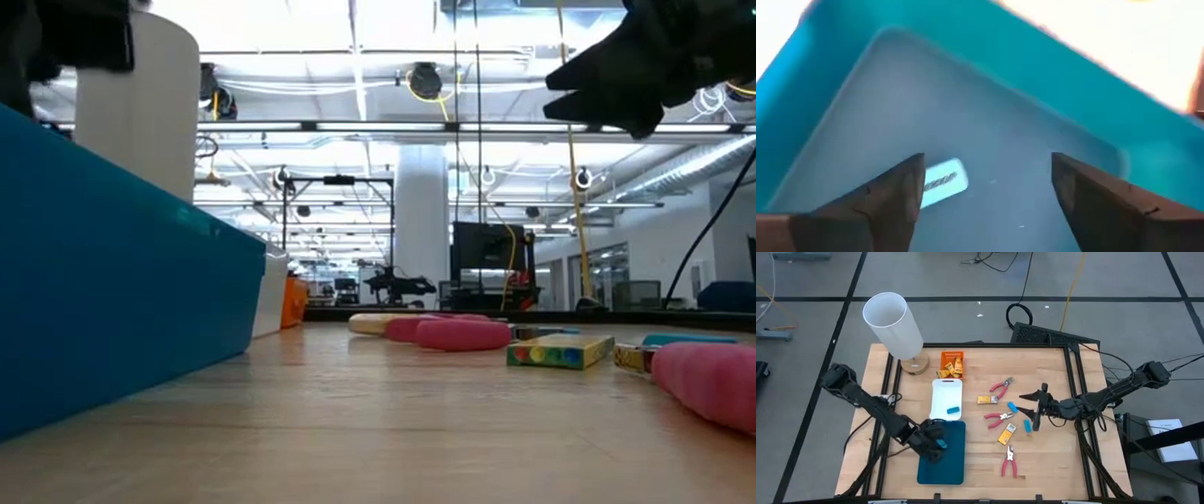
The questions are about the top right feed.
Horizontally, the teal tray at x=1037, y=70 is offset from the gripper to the right.
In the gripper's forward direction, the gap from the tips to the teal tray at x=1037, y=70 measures 7.9 centimeters.
